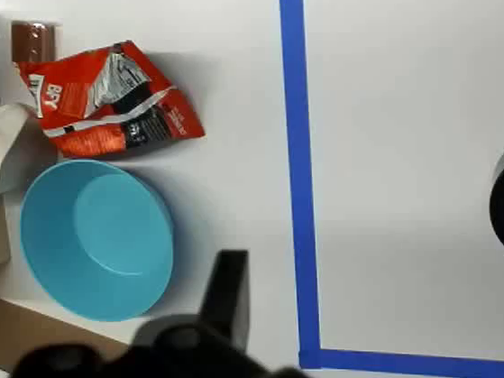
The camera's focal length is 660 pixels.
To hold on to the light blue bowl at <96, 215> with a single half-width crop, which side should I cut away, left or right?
right
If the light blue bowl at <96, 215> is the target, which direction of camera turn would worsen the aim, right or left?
right
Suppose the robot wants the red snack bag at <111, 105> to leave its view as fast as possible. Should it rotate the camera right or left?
right
